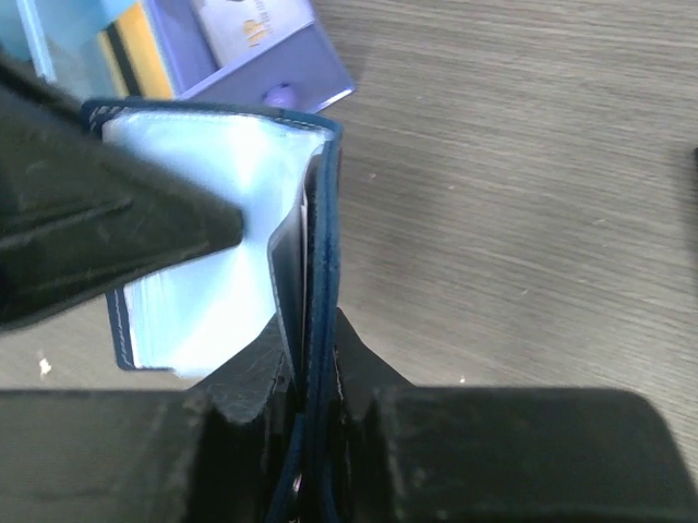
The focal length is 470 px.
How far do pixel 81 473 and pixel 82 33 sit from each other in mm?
355

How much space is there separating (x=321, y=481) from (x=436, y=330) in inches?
6.98

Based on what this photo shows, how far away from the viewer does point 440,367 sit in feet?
0.833

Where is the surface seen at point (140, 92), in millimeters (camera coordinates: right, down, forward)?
(-139, -112, 303)

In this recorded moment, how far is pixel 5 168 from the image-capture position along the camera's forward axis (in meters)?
0.111

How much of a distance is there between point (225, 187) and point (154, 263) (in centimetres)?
3.1

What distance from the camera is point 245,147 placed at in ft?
0.452

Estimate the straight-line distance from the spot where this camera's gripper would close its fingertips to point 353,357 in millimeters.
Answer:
52

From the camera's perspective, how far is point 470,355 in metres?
0.250

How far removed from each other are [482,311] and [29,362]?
33.1 cm

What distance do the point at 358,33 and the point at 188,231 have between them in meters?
0.196

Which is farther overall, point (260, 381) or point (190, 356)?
point (190, 356)

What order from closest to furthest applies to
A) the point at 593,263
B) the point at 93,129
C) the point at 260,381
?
1. the point at 260,381
2. the point at 93,129
3. the point at 593,263

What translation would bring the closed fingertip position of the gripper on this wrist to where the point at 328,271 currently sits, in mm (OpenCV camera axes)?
(8, -15, -52)

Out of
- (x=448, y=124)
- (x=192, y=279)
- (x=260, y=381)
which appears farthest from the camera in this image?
(x=448, y=124)

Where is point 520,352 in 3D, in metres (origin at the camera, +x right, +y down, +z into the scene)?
(0.086, 0.046, 0.243)

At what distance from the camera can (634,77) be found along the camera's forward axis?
9.27 inches

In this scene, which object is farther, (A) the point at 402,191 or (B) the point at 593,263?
(A) the point at 402,191

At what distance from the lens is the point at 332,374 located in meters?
0.092

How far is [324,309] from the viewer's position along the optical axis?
95 millimetres

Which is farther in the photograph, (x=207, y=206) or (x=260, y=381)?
(x=207, y=206)

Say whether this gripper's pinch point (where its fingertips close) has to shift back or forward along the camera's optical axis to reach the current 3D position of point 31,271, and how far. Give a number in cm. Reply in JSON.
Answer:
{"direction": "back", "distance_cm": 2.4}

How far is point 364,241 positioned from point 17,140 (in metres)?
0.185

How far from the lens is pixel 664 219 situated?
22.8cm

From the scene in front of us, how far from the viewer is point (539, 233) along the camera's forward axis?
0.799 feet

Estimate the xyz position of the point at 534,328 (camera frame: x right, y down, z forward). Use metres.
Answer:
(0.093, 0.034, 0.242)

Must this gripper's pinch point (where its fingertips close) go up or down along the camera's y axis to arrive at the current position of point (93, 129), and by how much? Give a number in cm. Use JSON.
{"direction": "up", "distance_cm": 5.6}
